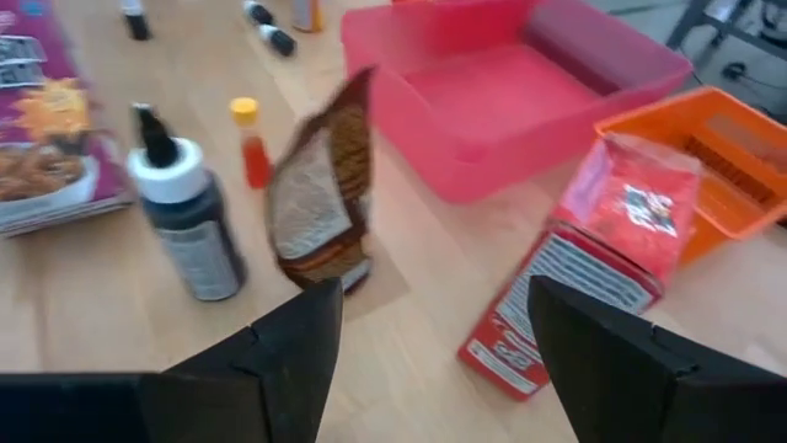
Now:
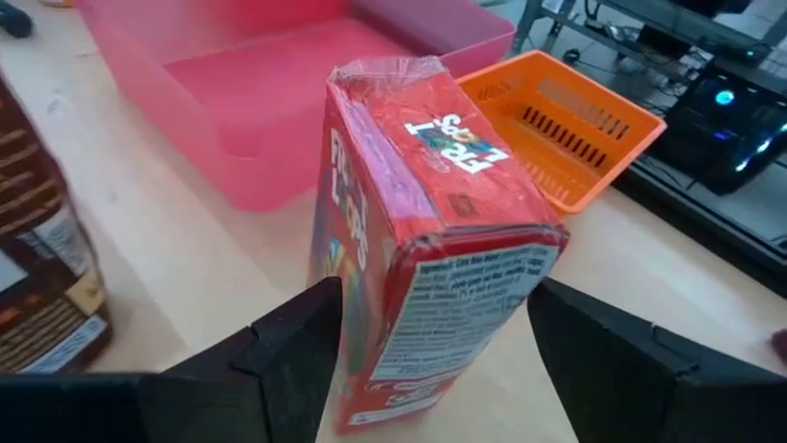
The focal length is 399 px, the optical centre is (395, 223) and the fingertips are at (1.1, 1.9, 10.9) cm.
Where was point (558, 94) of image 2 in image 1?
[729, 129]
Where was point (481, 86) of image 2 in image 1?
[650, 119]
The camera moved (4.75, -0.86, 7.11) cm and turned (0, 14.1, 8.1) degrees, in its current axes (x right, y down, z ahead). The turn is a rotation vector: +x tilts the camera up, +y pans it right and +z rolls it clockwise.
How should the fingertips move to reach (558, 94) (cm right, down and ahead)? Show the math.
In image 1: (729, 129)
Lens distortion: small, but there's too little parallax to triangulate reliably
Depth by eye ≈ 31.0 cm
Right of the camera ≈ 12.8 cm
Down from the camera ≈ -10.1 cm
Offset = (right, down, depth) − fingertips = (12.8, -10.1, 31.0) − (1.1, 1.9, 10.9) = (11.7, -12.0, 20.1) cm
Between the fingers? no
